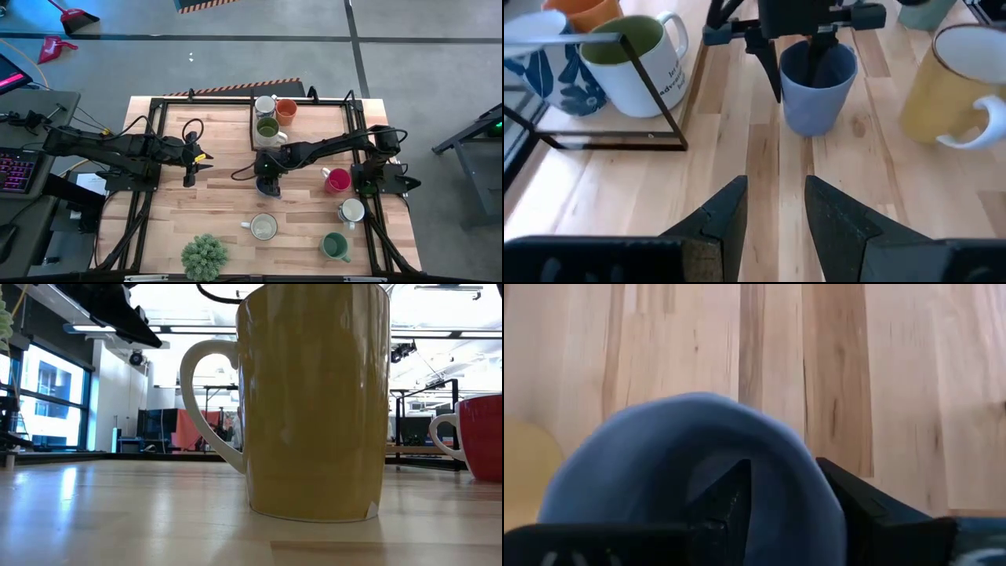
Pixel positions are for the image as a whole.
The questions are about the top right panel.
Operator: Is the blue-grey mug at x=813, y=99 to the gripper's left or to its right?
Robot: right
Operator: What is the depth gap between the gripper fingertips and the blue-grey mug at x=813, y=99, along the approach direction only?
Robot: 18.0 cm
